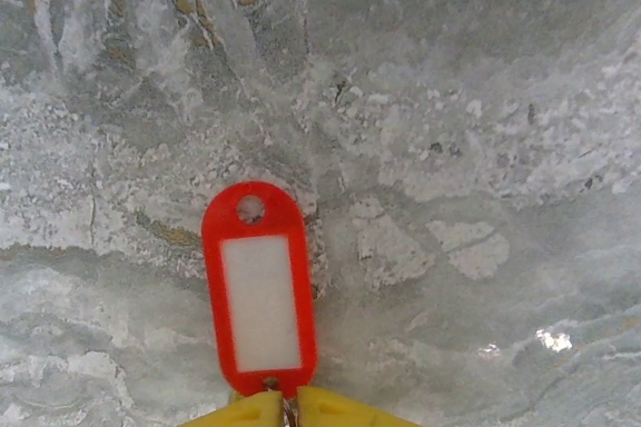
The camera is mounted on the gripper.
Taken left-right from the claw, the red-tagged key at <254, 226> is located 8 mm left.
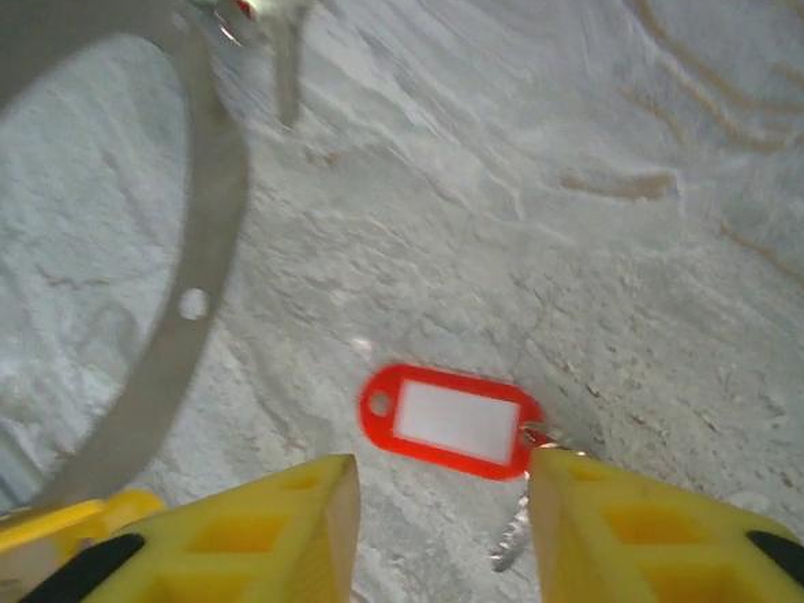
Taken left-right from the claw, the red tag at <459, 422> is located 4 mm right.
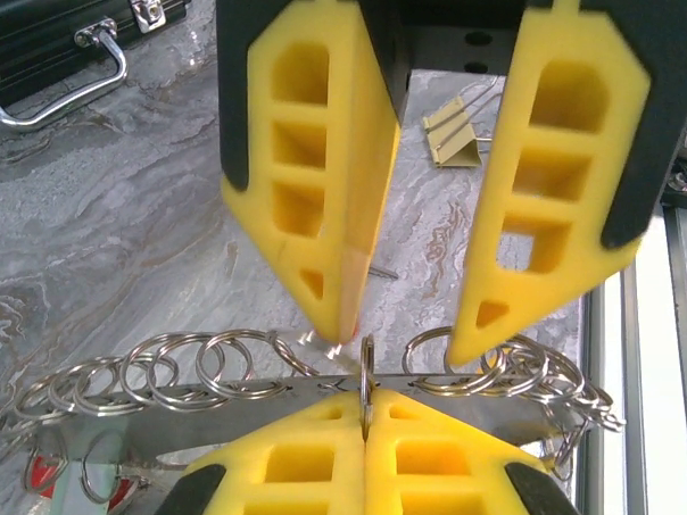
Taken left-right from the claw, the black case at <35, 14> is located 228 mm left.
